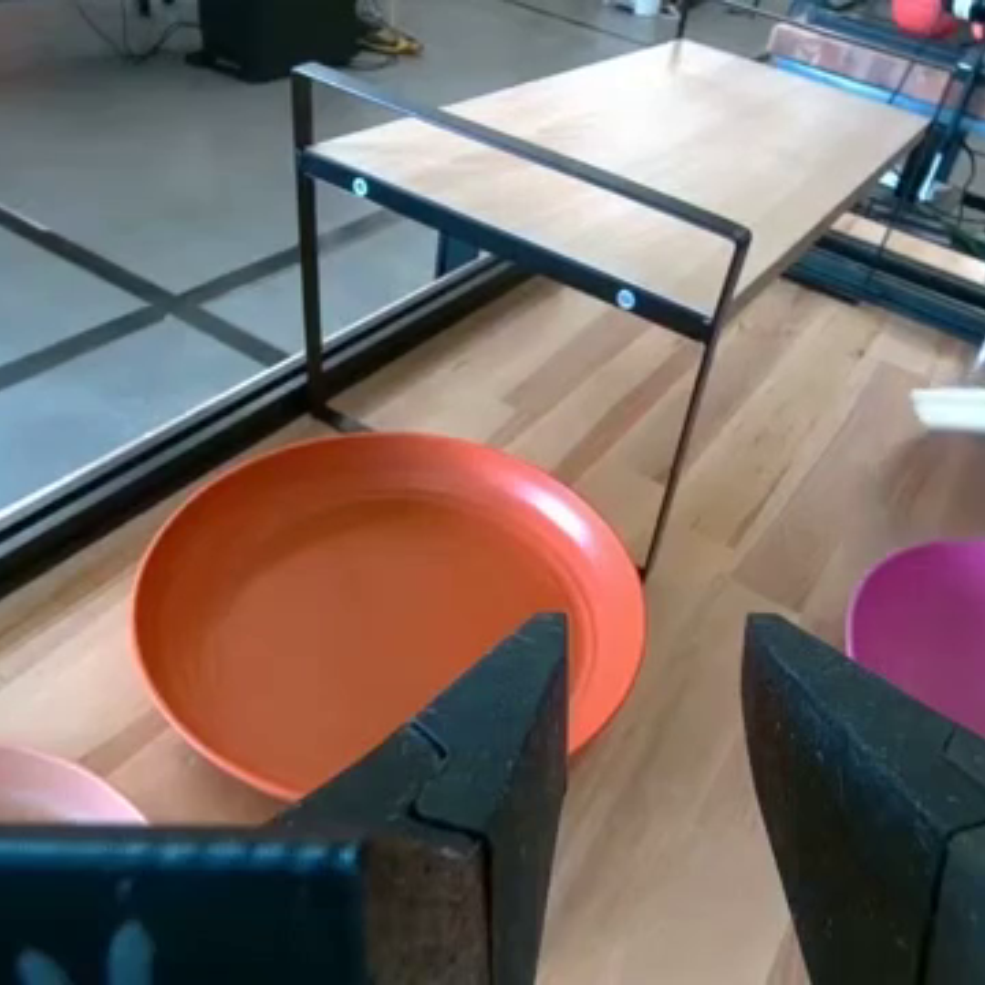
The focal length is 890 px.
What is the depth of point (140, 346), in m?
2.010
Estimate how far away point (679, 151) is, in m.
0.458
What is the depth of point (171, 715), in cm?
28.6
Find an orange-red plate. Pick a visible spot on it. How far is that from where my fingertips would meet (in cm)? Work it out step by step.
Where the fingertips would meet: pixel (668, 654), depth ≈ 11.0 cm
Orange-red plate: pixel (370, 551), depth ≈ 39.9 cm
Forward = object depth - fingertip depth = 39.9 - 11.0 = 28.9 cm
Right of the fingertips ≈ -10.7 cm
Down from the fingertips ≈ 0.4 cm
Total distance = √(forward² + right² + down²) = √(28.9² + (-10.7)² + 0.4²) = 30.8 cm
